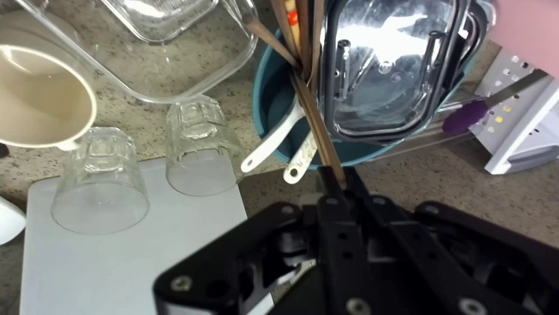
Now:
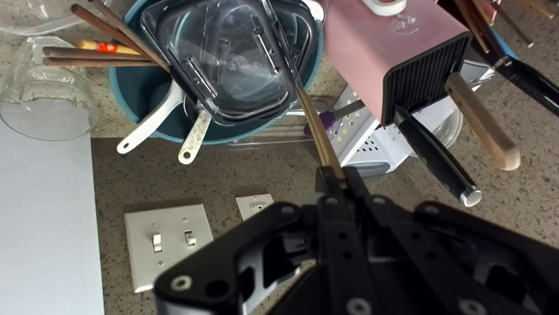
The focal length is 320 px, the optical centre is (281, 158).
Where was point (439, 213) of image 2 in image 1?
on the gripper
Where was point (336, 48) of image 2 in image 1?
[513, 25]
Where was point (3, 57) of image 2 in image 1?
[156, 123]
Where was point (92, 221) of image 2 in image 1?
hidden
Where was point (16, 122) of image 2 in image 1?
[179, 184]
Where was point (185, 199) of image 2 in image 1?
hidden
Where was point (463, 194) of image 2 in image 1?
out of view
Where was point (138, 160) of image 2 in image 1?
[277, 194]
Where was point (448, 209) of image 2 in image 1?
on the gripper
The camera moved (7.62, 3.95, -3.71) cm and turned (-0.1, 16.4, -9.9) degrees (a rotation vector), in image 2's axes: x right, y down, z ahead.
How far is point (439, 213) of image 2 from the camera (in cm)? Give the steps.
Match in image 1: it moves with the camera, so can't triangulate
Estimated depth ≈ 11.9 cm
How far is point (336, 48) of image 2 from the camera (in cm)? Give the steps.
Match in image 1: (513, 25)
Lens distortion: small
Corrected for the turn = (513, 25) rotated by (0.1, -16.4, 9.9) degrees = (411, 73)
Disparity in x = 411 - 336 = 75 px
Pixels from centre = 411 - 281 = 130 px
Depth = (focal length · move right - pixels from centre · move ahead) / disparity = (320 · 7.62 - 130 · (-3.71)) / 75 = (2438.4 - (-482.3)) / 75 = 2920.7 / 75 = 38.9 cm
